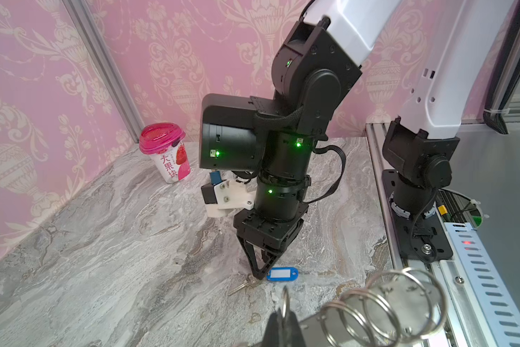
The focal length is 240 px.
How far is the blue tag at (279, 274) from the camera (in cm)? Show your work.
Real size ~ 4.5 cm
Edge pixels: (267, 274), (298, 274)
Apparent size = 298 - 267 = 31 px
Depth = focal length * real size / apparent size = 240 * 4.5 / 31 = 34.8 cm
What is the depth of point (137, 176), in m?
0.61
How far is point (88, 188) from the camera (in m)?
0.60
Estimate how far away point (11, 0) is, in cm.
48.8
